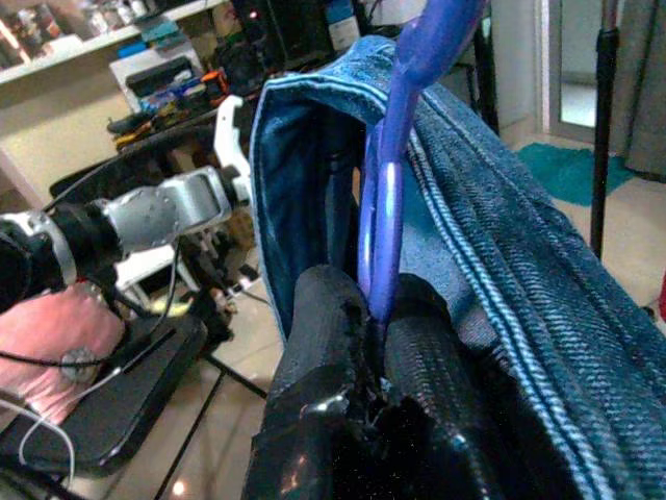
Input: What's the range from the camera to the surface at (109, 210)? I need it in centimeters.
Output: about 35.1 cm
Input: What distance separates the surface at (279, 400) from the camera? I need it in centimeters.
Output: about 6.1 cm
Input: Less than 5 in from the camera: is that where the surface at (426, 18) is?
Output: yes
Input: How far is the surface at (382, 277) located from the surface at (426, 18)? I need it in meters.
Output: about 0.042 m
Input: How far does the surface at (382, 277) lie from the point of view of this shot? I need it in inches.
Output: about 3.0 in
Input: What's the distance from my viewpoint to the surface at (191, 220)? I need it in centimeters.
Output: about 38.2 cm
